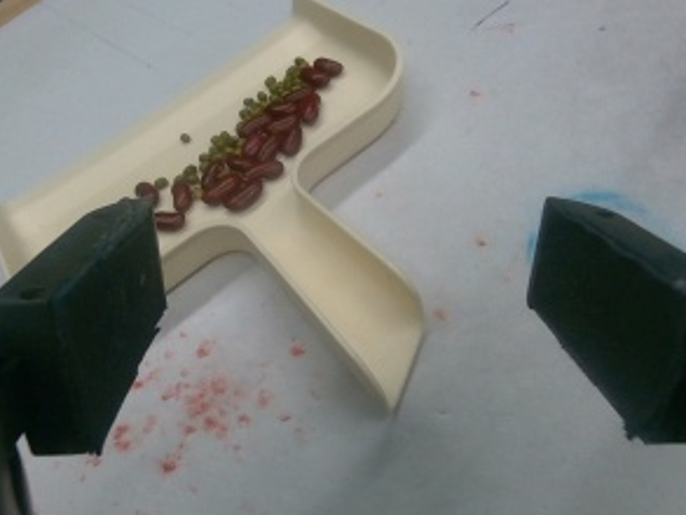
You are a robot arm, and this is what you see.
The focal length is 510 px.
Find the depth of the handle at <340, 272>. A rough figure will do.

roughly 17 centimeters

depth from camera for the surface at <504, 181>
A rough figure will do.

roughly 18 centimeters

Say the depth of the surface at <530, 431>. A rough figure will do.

roughly 13 centimeters

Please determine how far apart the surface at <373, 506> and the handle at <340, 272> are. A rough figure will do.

roughly 7 centimeters

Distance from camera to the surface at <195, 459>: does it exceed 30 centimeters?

no

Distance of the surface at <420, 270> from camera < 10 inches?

yes

